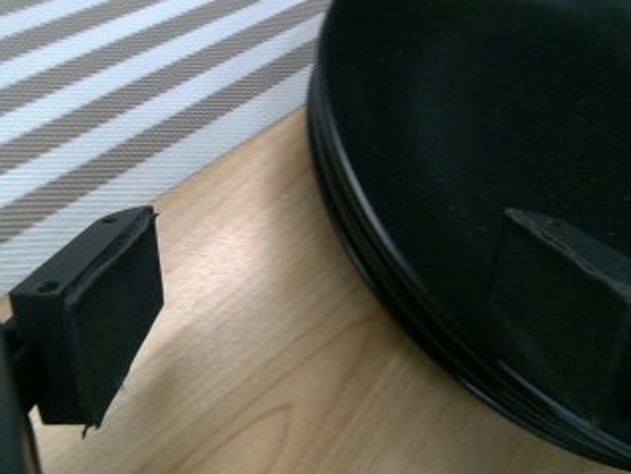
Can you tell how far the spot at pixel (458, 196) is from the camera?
approx. 150 millimetres
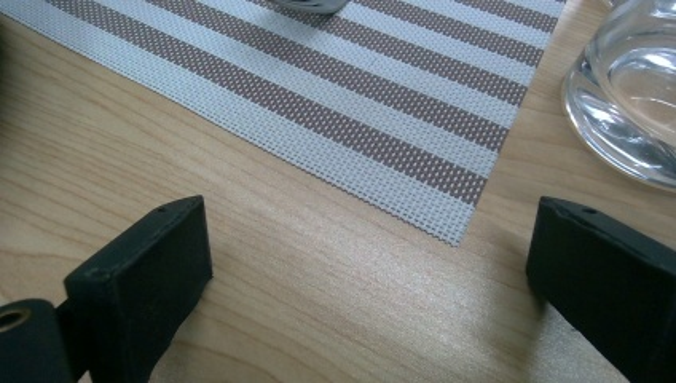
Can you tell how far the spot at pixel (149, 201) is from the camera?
approx. 108 millimetres
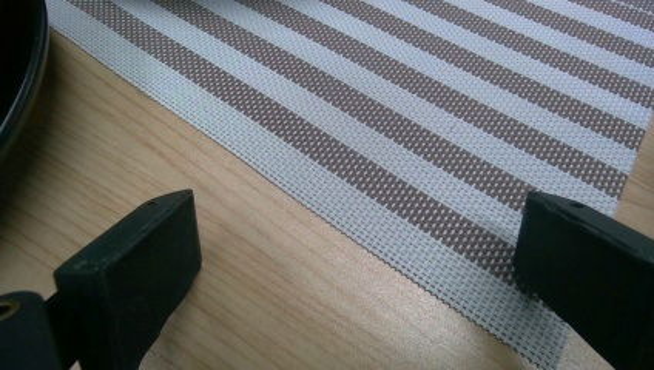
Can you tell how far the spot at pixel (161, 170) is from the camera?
approx. 111 millimetres
